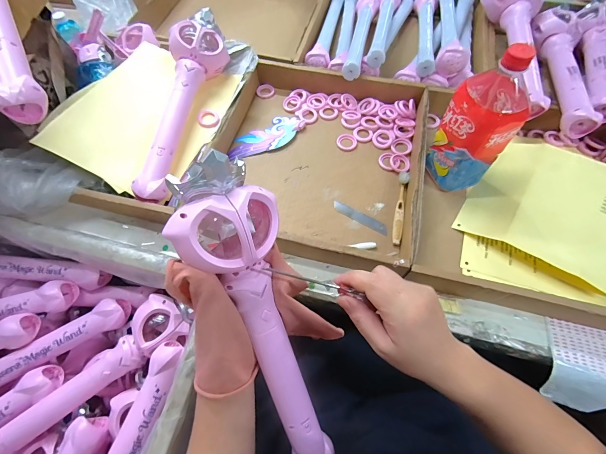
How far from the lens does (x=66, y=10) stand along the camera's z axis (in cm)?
67.2

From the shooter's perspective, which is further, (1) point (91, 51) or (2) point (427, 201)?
(1) point (91, 51)

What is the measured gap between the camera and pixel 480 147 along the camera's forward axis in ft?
1.33

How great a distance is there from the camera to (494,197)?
482mm

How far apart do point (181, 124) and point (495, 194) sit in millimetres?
531

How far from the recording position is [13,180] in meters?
0.44

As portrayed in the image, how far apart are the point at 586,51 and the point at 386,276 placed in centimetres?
69.7

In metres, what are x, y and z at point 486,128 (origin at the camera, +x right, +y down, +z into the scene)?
(0.235, -0.126, 0.380)

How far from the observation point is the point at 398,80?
56.7 cm

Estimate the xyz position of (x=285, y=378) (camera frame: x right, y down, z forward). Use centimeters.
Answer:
(-1.8, 15.8, 31.0)

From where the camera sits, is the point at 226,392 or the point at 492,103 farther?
the point at 492,103

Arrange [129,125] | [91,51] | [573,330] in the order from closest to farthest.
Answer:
[573,330] < [129,125] < [91,51]

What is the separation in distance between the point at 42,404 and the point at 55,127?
0.41 metres

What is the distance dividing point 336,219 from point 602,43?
614 mm

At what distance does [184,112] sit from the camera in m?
0.51

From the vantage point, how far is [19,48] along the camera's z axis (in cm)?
35.2

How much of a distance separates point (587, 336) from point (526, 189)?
0.719 ft

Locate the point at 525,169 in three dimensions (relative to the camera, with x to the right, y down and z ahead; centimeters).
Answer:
(35.7, -9.1, 47.6)

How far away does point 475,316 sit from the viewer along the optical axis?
0.42 metres

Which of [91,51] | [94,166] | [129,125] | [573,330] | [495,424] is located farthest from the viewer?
[91,51]

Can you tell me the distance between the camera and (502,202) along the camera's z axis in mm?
470

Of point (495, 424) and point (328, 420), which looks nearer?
point (495, 424)

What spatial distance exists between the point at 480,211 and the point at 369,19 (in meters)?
0.51
